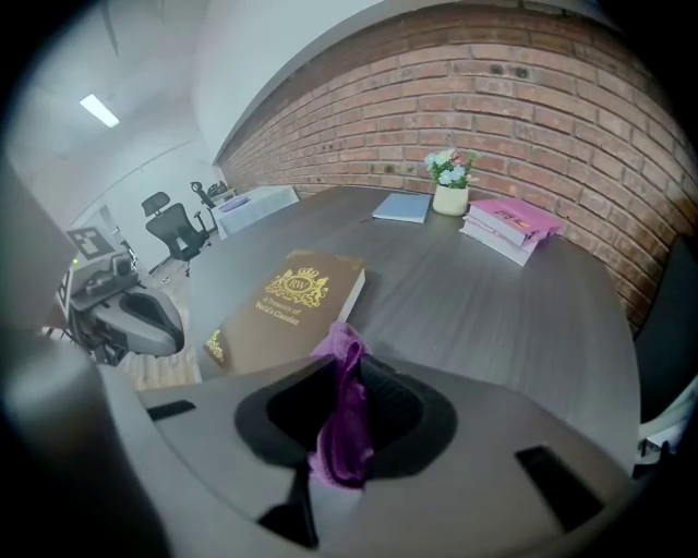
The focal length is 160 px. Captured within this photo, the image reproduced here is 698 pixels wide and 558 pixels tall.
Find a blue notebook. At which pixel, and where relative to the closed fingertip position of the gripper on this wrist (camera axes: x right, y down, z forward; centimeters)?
(405,207), offset (18.5, -26.2, 36.0)

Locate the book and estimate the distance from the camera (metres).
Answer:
(286, 308), 0.200 metres

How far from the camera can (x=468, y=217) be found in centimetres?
32.9

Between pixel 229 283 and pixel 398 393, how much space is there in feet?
1.323

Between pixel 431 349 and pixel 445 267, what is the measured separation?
16.1cm

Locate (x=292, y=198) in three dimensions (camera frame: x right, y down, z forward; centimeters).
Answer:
(-42.0, -60.0, 118.1)

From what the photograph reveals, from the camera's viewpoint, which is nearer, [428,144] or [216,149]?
[428,144]

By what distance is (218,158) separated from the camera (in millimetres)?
2155

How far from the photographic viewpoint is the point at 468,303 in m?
0.212

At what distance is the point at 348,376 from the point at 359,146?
0.839m

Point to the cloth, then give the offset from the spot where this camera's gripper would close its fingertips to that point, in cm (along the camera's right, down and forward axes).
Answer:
[346, 420], offset (0.7, 4.4, -1.7)

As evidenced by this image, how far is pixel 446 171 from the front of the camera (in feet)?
1.092

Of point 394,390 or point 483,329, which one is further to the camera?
point 483,329

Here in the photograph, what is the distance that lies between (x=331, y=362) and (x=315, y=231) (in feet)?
1.339

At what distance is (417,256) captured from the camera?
307mm

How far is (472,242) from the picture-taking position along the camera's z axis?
0.315 m

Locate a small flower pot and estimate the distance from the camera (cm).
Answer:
[449,187], 37.1 cm

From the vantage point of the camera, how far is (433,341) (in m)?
0.184

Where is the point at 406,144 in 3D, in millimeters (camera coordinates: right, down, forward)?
(221, -489, 497)

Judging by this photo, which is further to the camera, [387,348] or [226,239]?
[226,239]

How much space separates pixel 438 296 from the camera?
0.759 feet
